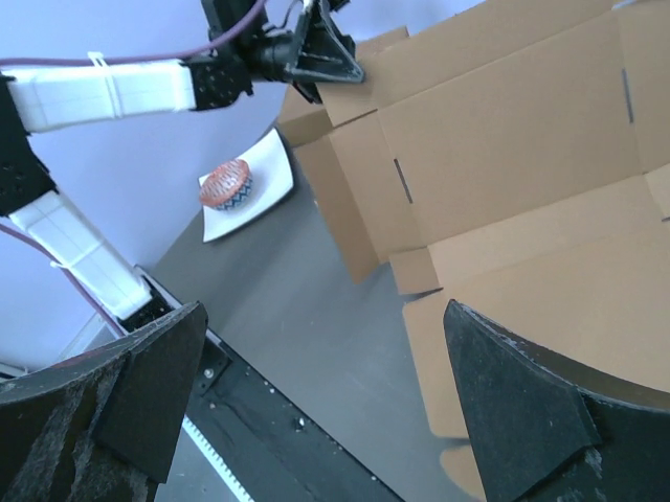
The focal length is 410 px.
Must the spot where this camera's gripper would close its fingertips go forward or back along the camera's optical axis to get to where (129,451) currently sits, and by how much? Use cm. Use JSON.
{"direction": "back", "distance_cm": 5.7}

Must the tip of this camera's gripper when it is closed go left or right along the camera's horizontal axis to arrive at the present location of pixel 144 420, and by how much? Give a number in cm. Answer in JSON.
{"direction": "left", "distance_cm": 4.3}

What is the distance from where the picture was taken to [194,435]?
0.58m

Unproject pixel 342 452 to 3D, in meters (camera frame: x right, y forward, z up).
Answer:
(0.009, 0.481, -0.233)

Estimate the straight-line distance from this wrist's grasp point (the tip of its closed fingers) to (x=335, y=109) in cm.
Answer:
39.2

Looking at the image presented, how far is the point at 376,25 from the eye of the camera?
0.91 metres

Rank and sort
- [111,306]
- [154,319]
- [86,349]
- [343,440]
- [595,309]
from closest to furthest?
[595,309] → [343,440] → [111,306] → [154,319] → [86,349]

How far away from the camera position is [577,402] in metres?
0.07

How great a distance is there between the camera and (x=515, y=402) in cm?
9.4

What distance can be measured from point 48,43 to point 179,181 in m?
0.32

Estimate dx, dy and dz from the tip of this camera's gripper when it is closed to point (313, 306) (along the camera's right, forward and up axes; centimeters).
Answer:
(-2.8, 46.5, -5.8)

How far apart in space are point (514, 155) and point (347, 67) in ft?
0.74

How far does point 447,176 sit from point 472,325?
42.3 centimetres

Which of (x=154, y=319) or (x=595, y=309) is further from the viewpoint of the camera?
(x=154, y=319)

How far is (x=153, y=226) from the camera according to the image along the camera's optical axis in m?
0.89

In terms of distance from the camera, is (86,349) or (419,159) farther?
(86,349)

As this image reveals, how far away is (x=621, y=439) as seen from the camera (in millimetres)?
60

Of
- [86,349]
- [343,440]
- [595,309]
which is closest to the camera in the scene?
[595,309]

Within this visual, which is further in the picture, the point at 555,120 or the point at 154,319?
the point at 154,319

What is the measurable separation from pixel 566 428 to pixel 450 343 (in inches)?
2.72

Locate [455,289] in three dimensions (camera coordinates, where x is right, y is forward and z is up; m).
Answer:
(0.154, 0.523, -0.044)

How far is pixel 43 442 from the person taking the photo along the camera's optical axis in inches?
2.54

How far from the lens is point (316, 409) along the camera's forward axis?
527 millimetres

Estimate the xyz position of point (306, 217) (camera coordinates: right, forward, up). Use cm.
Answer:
(-5.1, 72.6, 6.6)

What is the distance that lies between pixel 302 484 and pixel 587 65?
0.57m

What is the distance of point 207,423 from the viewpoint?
58.2 centimetres

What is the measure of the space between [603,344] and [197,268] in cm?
66.3
